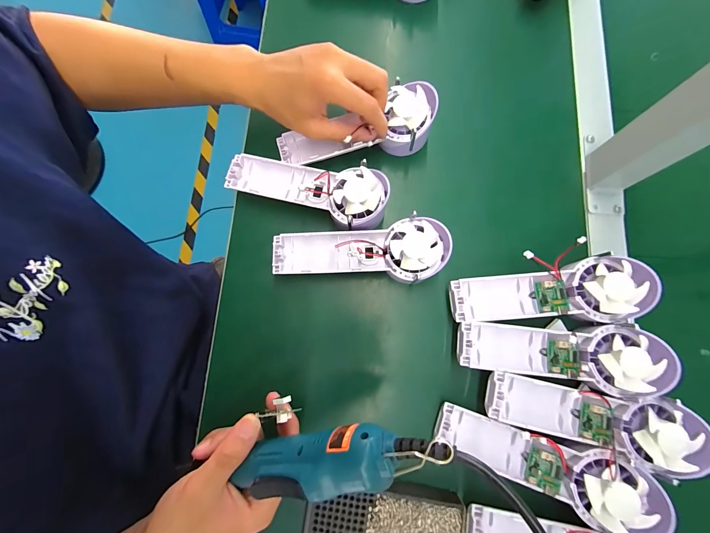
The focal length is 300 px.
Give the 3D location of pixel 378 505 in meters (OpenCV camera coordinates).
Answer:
(0.021, 0.217, 0.272)

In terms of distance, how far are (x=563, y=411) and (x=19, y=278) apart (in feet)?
1.494

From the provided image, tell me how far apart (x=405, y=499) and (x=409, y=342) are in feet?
0.450

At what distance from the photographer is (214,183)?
113.2 centimetres

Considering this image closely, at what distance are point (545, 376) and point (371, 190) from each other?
0.775 ft

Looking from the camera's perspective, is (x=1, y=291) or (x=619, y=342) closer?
(x=1, y=291)

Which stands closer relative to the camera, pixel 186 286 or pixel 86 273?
pixel 86 273

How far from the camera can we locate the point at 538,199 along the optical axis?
34.5 cm

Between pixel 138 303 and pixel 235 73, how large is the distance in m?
0.247

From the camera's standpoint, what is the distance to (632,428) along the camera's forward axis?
0.864ft

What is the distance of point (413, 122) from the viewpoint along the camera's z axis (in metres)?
0.310

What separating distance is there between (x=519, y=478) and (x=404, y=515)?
0.107 m

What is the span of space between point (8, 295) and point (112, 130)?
0.882 m

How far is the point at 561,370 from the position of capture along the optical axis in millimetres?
273

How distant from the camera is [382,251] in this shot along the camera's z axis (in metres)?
0.313

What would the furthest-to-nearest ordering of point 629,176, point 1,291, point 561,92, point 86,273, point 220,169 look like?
point 220,169 → point 561,92 → point 629,176 → point 86,273 → point 1,291

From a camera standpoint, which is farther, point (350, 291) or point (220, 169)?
point (220, 169)

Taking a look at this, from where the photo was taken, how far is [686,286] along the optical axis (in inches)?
24.63

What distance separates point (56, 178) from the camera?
0.796 ft

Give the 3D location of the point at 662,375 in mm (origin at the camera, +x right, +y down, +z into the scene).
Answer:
(261, 93, 254)

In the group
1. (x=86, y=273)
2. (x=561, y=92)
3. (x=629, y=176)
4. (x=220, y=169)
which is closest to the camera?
(x=86, y=273)

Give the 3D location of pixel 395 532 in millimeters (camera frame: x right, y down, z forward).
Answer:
(36, 233, 262)

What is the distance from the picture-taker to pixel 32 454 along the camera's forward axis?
0.215 m
